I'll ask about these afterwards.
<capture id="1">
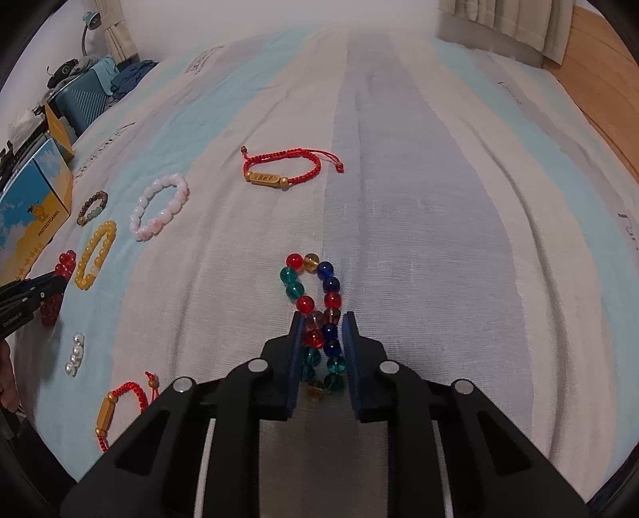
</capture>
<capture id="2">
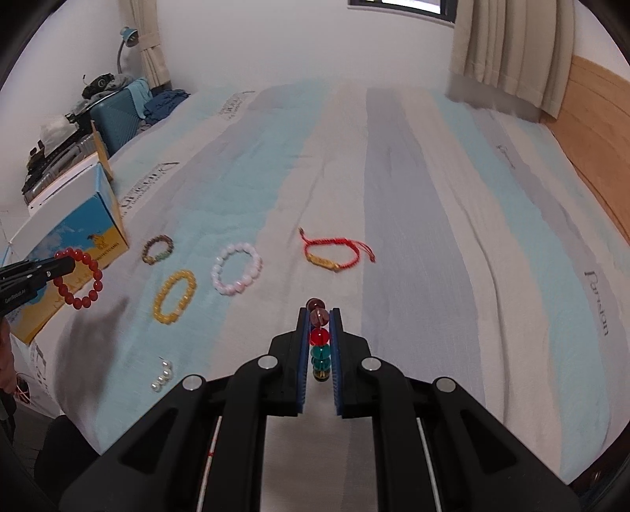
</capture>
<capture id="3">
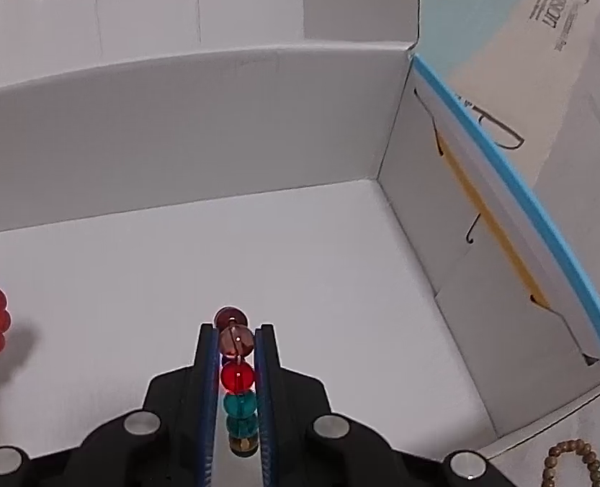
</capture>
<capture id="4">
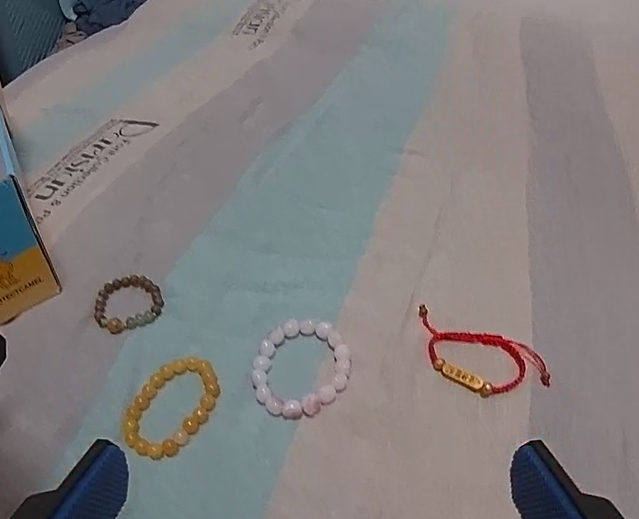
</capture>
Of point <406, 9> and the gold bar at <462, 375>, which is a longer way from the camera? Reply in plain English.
Point <406, 9>, by depth.

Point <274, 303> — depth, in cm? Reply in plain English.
Roughly 36.0 cm.

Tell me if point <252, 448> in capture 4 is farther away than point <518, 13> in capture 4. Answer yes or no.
no

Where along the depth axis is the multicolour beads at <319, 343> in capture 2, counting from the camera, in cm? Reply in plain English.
The camera is 11.5 cm from the multicolour beads at <319, 343> in capture 2.

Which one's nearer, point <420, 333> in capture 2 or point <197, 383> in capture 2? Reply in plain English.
Point <197, 383> in capture 2 is the nearer one.

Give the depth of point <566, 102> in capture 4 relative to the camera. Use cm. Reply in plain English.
67.1 cm, roughly.

